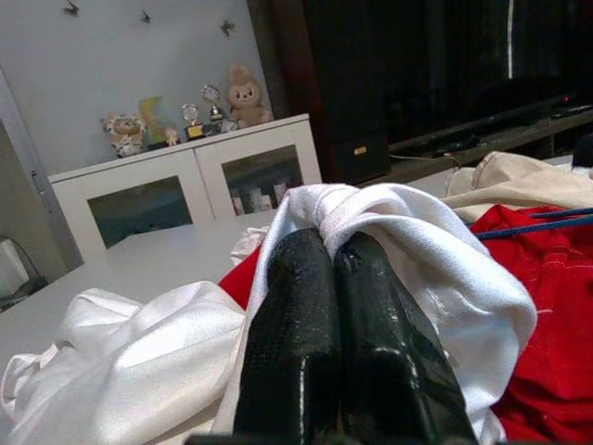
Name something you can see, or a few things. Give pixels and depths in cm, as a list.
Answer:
- white garment (417,232): 8.5 cm

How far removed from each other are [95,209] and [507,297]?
1079 millimetres

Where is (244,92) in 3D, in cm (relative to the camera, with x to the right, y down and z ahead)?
(-20.3, -47.2, 133.9)

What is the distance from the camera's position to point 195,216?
42.55 inches

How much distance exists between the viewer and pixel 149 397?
0.133m

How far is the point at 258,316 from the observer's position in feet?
0.222

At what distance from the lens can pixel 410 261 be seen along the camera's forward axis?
0.091 metres

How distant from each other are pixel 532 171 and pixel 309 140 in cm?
79.1

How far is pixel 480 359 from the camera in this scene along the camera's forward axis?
0.333 feet

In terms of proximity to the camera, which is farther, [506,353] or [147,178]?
[147,178]

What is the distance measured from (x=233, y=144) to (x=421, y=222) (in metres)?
1.050

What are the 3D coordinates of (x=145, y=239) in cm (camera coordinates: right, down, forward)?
(-34.5, 3.5, 82.8)

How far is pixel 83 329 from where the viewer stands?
0.829 feet

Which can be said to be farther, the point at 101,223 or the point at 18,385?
the point at 101,223

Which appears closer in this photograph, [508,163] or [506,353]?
[506,353]

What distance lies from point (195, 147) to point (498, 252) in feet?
3.131

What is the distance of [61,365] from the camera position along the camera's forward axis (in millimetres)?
230

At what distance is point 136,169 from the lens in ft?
3.279
